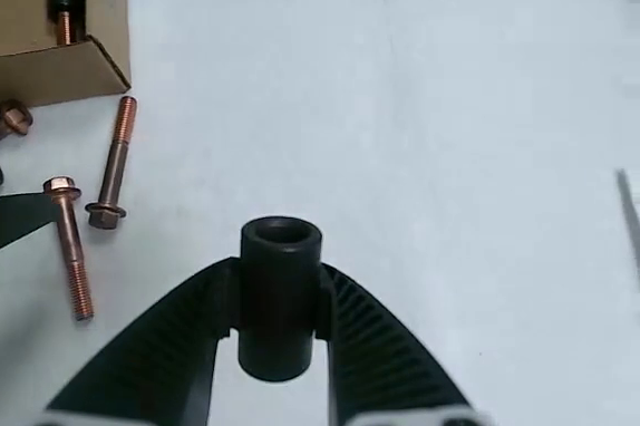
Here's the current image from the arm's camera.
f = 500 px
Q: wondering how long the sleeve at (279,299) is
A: 4.4 cm
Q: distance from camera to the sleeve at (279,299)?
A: 12.6 cm
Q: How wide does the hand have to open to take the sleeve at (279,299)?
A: 2.1 cm
